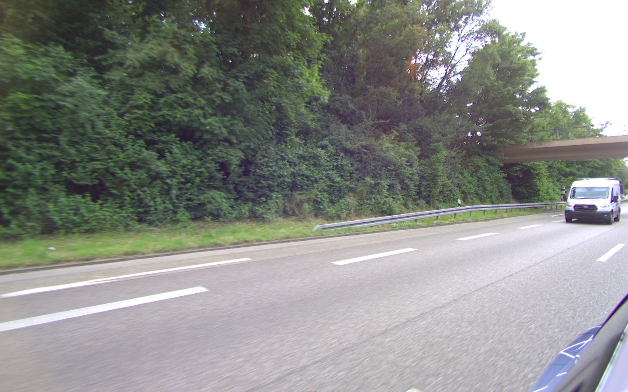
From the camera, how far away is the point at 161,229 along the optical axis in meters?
9.60

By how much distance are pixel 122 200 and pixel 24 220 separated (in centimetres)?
220

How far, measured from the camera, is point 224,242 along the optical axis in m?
8.70

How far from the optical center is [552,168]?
45726mm

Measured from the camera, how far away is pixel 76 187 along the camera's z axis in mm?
9659

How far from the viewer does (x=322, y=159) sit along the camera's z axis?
48.7 feet

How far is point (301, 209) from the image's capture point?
549 inches

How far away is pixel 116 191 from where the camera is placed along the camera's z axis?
9.61 m

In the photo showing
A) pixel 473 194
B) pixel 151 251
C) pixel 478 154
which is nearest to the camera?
pixel 151 251

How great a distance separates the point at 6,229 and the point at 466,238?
42.3ft

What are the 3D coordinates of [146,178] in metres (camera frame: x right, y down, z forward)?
(-4.87, -0.41, 9.65)

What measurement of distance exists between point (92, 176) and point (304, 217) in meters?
7.56

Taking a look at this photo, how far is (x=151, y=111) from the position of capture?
1024 cm

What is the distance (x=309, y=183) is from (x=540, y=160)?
3584cm

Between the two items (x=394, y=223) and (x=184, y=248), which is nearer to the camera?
(x=184, y=248)

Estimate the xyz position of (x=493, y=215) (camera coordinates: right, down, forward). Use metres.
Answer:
(11.64, 1.41, 20.62)

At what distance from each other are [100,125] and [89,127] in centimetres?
29

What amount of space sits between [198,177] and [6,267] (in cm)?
557

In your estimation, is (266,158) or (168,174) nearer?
(168,174)

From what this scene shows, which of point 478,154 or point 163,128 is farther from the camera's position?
point 478,154

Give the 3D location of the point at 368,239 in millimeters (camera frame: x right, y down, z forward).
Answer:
(1884, 1467, 10446)

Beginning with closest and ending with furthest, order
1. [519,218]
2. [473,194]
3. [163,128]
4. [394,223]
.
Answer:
[163,128]
[394,223]
[519,218]
[473,194]

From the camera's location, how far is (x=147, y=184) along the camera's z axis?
982 cm
